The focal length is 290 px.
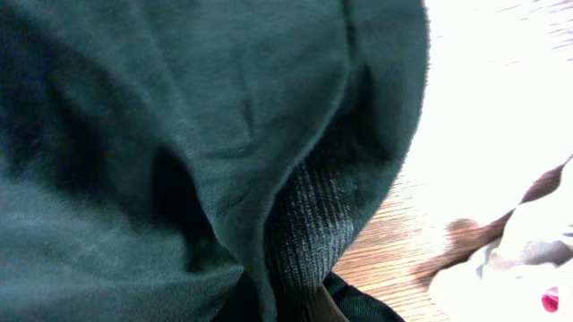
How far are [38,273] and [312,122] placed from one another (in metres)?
0.133

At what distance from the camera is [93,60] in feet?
0.294

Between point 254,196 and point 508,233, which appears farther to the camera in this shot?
point 508,233

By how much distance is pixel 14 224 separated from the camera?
0.109 m

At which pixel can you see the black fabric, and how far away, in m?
(179,134), 0.102 m

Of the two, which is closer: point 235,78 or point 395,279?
point 235,78

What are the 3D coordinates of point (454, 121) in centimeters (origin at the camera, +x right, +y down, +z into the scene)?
(5.9, -1.3, 10.0)

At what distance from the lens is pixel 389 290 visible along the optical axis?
14.6 cm

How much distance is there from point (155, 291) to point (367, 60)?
133mm

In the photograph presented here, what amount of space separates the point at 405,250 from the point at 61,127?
0.145 metres

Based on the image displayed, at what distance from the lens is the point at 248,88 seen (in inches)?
3.78

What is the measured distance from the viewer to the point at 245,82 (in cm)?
9.5

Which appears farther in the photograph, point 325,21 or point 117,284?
point 117,284

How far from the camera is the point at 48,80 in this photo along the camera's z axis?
0.091 meters

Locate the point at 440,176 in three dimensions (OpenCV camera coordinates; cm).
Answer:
(6.1, 0.6, 11.2)

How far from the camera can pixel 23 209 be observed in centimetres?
10.6

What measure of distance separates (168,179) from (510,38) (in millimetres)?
123

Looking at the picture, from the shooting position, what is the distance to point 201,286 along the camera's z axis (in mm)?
129
